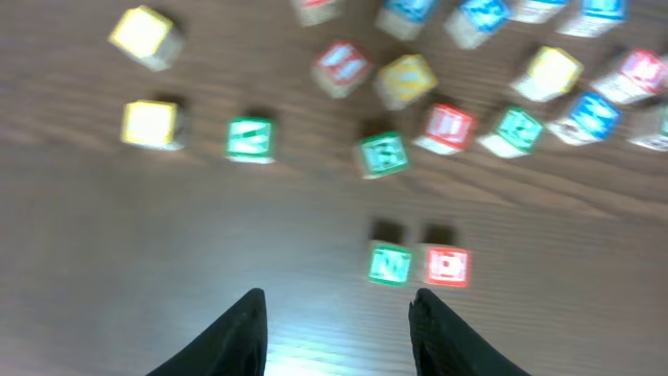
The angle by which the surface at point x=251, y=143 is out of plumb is 89 degrees.
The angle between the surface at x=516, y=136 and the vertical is 88 degrees.
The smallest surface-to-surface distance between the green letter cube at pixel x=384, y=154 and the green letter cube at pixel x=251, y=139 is 6.5 cm.
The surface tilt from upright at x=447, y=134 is 88 degrees.
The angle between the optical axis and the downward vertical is 5 degrees.
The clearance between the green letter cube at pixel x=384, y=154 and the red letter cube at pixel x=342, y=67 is 4.2 cm.
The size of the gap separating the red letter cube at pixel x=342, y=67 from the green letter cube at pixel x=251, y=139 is 5.3 cm.
